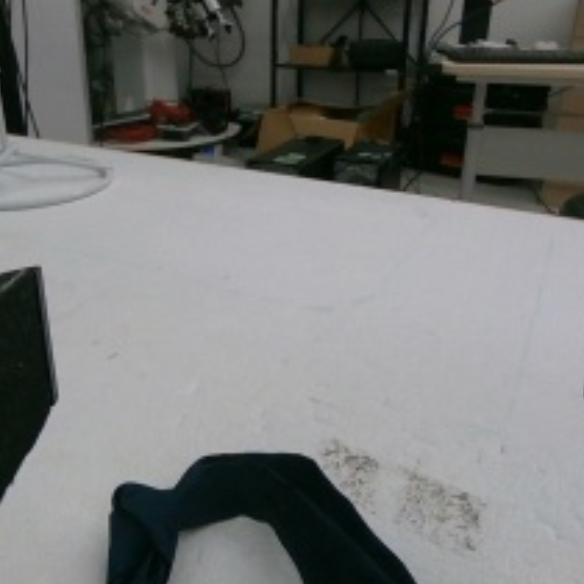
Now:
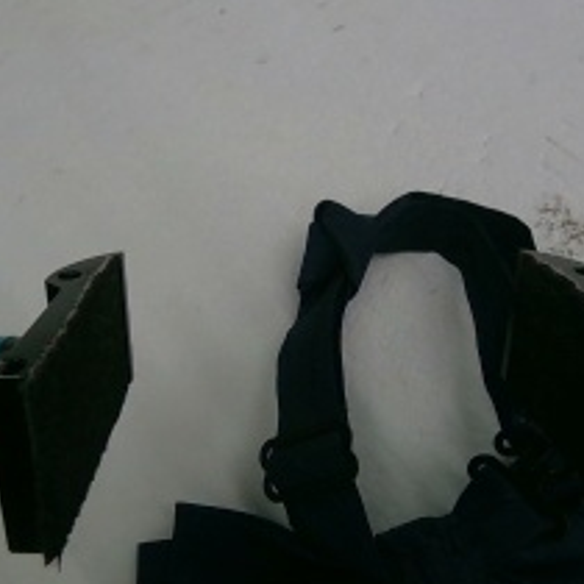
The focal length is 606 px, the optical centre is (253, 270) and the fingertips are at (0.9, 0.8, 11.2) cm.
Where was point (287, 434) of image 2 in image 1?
out of view
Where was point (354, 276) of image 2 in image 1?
[165, 551]
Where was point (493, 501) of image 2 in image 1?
out of view
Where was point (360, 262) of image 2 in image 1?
[168, 536]
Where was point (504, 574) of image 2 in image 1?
out of view
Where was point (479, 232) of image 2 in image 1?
[278, 479]
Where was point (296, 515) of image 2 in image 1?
out of view
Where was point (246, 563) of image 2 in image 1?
out of view
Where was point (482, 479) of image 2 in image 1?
out of view
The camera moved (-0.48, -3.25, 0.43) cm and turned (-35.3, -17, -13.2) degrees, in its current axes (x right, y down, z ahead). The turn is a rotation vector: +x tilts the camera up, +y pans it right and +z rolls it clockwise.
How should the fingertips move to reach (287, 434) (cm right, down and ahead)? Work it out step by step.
In image 1: out of view, so can't triangulate
Depth ≈ 13.4 cm
Right of the camera = (x - centre x) × depth / focal length = (287 - 253) × 13.4 / 606 = 0.8 cm
Down from the camera = (y - centre y) × depth / focal length = (434 - 270) × 13.4 / 606 = 3.6 cm
Offset = (right, down, depth) - fingertips = (0.8, 3.6, 13.4) - (0.9, 0.8, 11.2) = (-0.1, 2.8, 2.2) cm
Is that point where the fingertips would close? no
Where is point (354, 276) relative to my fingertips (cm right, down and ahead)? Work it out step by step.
In image 1: (165, 551)
Lens distortion: small
Corrected for the turn = (165, 551) rotated by (35.3, 17, 13.2) degrees = (335, 154)
Parallax in y = 154 - 276 = -122 px
Pixels from centre = 154 - 270 = -116 px
Depth = (focal length × move down - pixels from centre × move ahead) / parallax = (606 × (-3.25) - (-116) × 0.43) / (-122) = (-1969.5 - (-49.88)) / (-122) = -1919.62 / (-122) = 15.7 cm
Right of the camera = (x - centre x) × depth / focal length = (354 - 253) × 15.7 / 606 = 2.6 cm
Down from the camera = (y - centre y) × depth / focal length = (276 - 270) × 15.7 / 606 = 0.2 cm
Offset = (right, down, depth) - fingertips = (2.6, 0.2, 15.7) - (0.9, 0.8, 11.2) = (1.7, -0.6, 4.5) cm
Is that point where the fingertips would close? no
